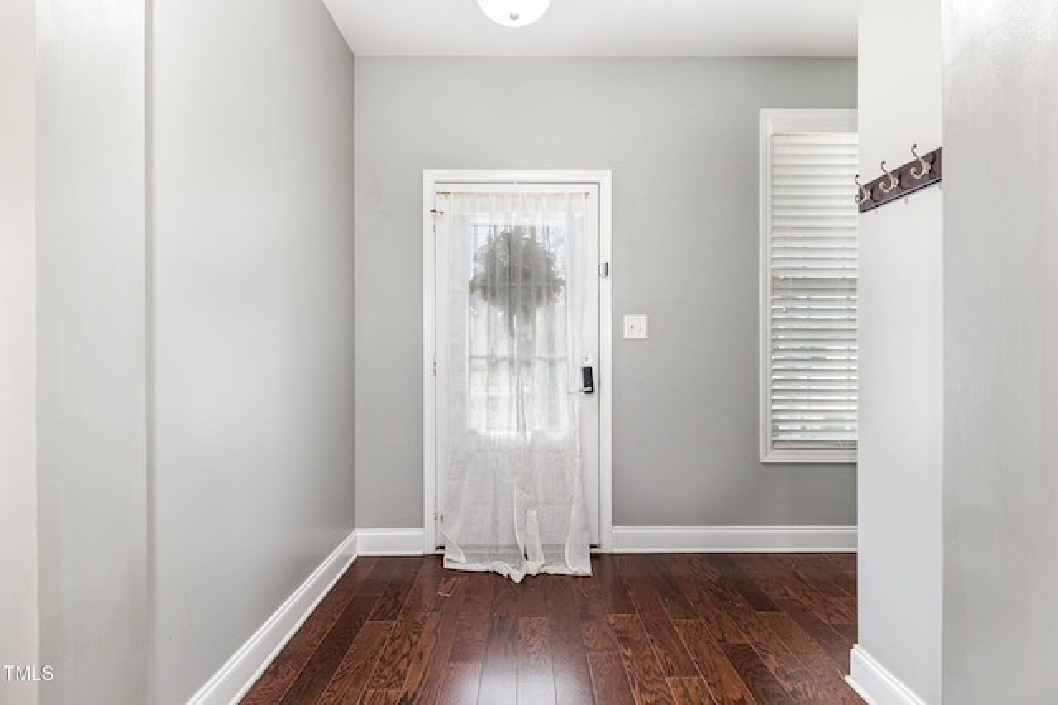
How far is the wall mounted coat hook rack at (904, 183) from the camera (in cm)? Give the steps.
Endpoints: (856, 191), (942, 157)
True size ≈ 26.7 cm
Size in the image = sqrt((942 - 856)^2 + (191 - 157)^2) = 92 px
Focal length ≈ 570 px
Depth = focal length * true size / size in the image = 570 * 26.7 / 92 = 165.4 cm
